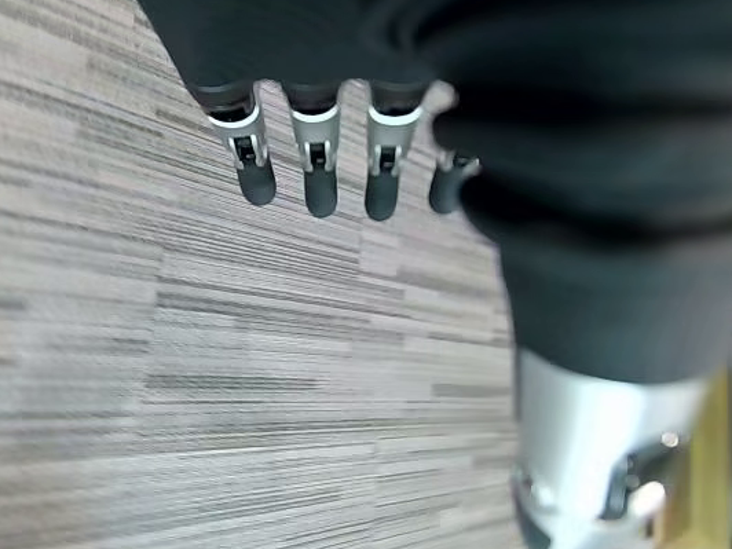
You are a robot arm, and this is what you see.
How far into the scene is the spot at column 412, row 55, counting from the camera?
6.8 cm
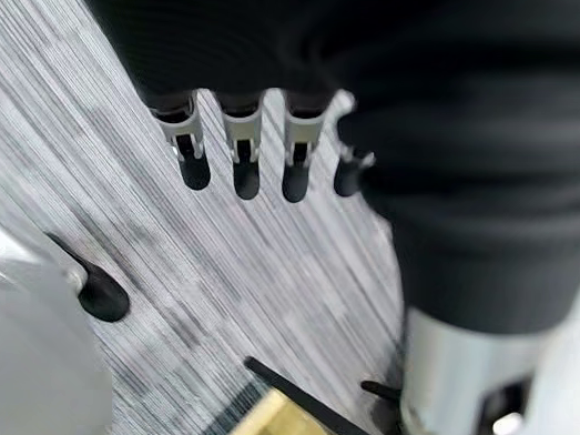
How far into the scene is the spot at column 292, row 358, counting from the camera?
71.6 cm
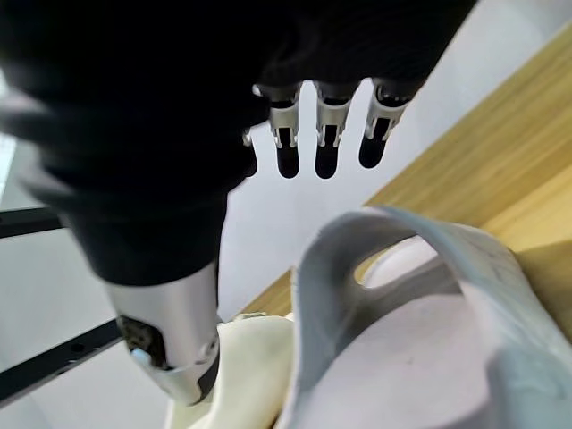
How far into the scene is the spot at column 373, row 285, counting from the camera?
19.2 cm
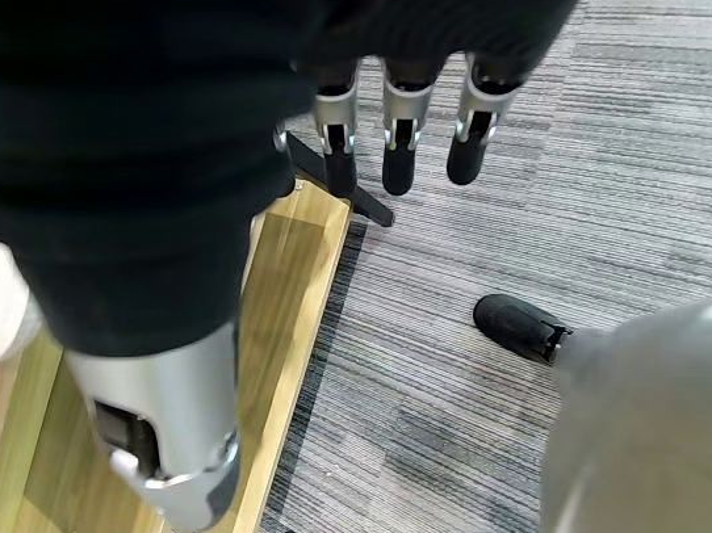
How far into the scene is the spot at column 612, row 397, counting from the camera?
20.8 cm
